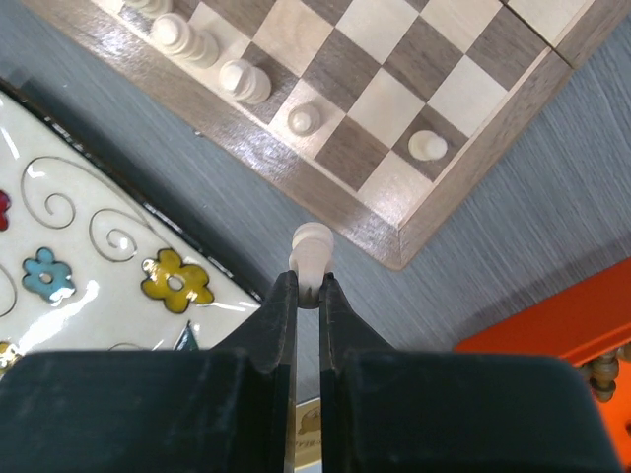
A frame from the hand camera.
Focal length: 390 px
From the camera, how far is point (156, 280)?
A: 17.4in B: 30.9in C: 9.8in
C

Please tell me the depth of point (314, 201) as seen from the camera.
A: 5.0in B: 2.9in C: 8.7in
C

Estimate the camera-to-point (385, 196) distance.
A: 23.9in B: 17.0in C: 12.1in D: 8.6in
D

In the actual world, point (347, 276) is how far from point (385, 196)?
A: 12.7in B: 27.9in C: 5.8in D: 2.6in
D

